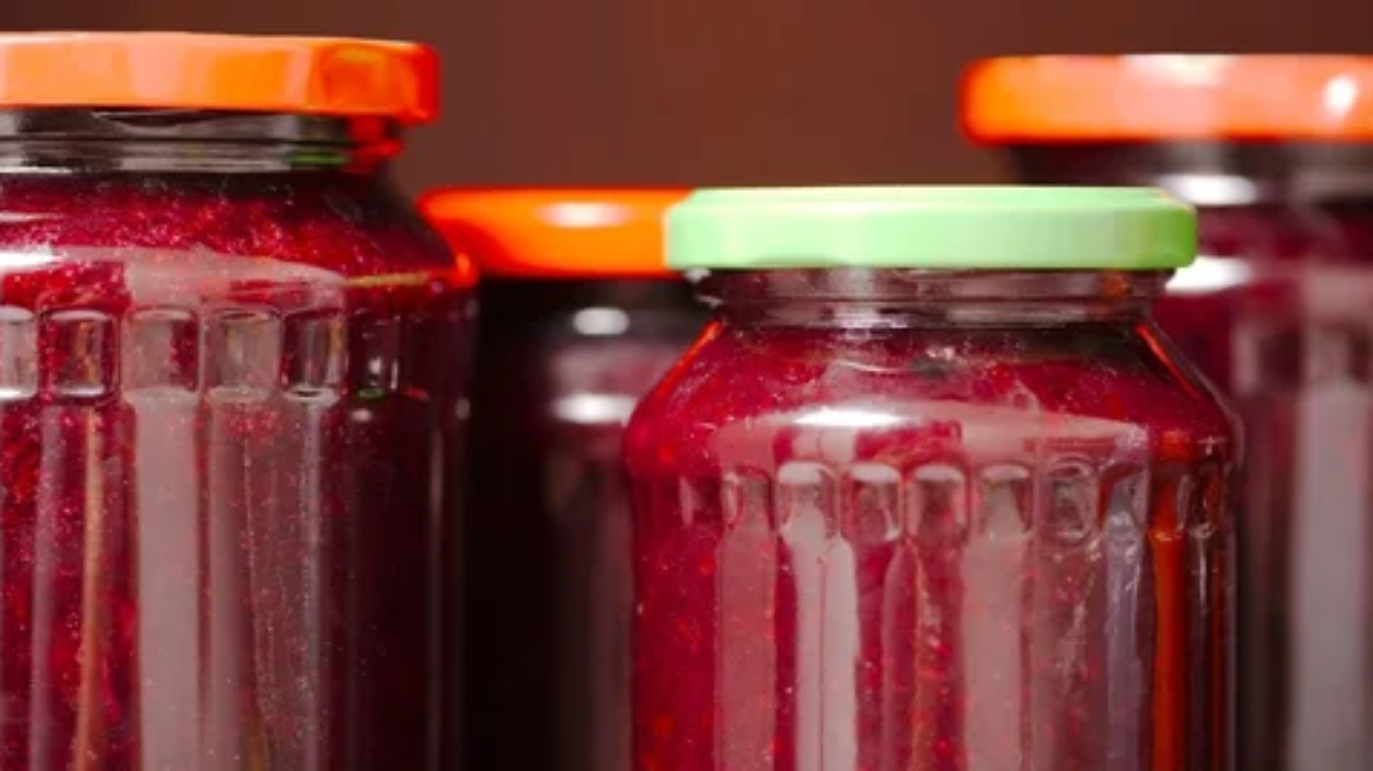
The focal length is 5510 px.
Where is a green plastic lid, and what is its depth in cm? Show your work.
Pixel: (931, 228)
Edge pixels: (666, 228), (1195, 228)
Size in pixels = 1195 - 666 = 529 px
Physical size ≈ 6.8 cm
Depth = focal length × physical size / size in pixels = 5510 × 6.8 / 529 = 70.8 cm
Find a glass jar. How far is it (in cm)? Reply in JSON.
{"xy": [90, 571], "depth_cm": 71.4}
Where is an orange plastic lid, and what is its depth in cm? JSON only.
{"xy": [102, 73], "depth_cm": 70.9}
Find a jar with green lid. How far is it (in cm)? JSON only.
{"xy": [931, 645], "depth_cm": 70.7}
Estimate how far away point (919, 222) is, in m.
0.70
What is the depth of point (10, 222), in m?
0.71
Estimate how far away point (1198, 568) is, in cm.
72.6
